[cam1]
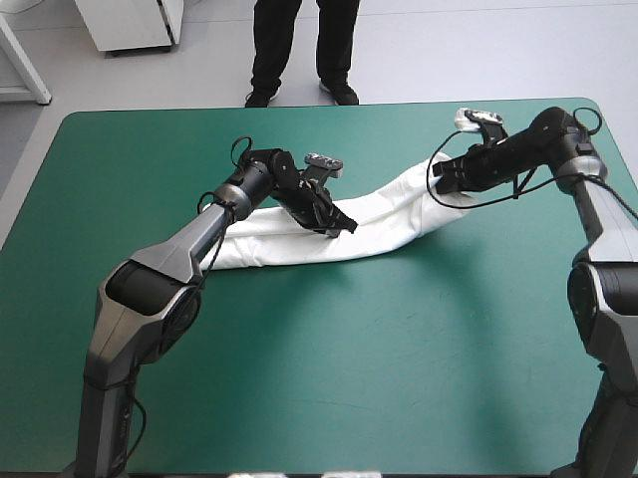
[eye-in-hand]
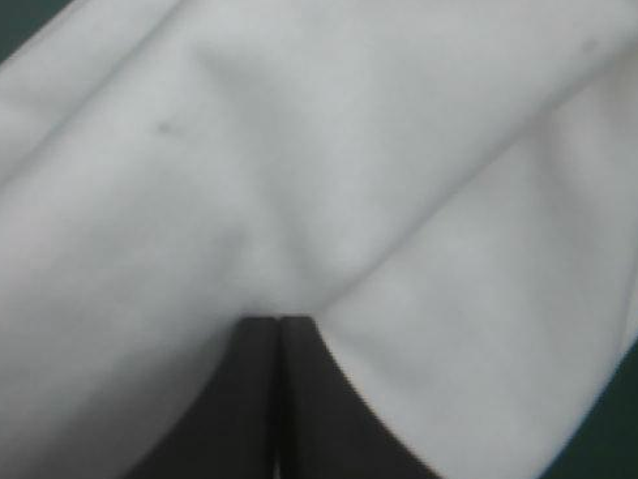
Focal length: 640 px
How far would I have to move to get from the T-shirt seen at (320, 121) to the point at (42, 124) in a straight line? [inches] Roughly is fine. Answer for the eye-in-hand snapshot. approx 2 in
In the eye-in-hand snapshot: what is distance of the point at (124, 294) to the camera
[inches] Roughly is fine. 4 in from the camera.
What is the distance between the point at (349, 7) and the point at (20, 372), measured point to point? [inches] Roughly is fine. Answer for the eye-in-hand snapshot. ~4 in
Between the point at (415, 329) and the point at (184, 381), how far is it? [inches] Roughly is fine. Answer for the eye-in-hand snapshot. My estimate is 2 in.
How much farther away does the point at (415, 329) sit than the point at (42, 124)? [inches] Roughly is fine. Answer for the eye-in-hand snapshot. Roughly 1 in.
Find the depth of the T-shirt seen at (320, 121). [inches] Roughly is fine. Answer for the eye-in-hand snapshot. Around 5 in.
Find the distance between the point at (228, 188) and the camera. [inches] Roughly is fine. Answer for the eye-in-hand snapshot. Close to 5 in.
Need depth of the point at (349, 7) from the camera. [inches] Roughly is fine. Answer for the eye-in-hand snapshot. Roughly 5 in.
